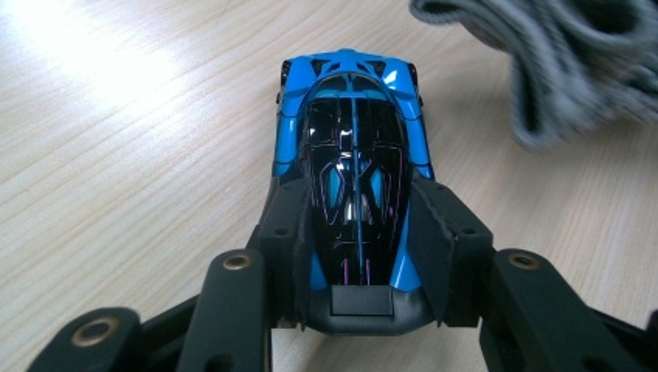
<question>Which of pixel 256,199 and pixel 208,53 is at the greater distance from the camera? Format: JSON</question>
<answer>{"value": "pixel 208,53"}</answer>
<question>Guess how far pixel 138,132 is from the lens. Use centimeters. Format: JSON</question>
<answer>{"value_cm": 17.0}</answer>
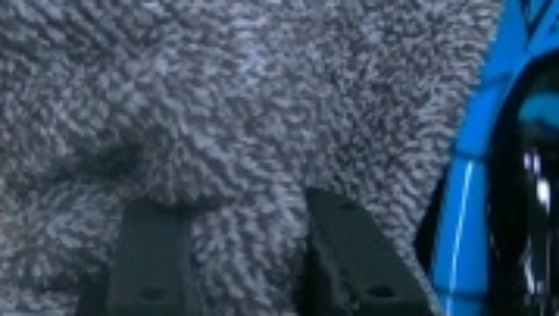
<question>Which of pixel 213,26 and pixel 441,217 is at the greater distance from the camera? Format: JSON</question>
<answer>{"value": "pixel 441,217"}</answer>
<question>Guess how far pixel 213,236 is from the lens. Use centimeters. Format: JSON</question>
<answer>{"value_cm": 8.5}</answer>
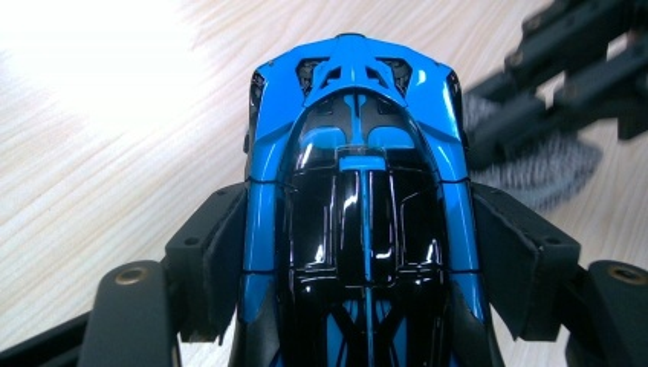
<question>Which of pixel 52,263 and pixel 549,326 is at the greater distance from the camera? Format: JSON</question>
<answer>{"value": "pixel 52,263"}</answer>
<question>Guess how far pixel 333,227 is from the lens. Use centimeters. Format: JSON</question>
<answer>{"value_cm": 8.2}</answer>
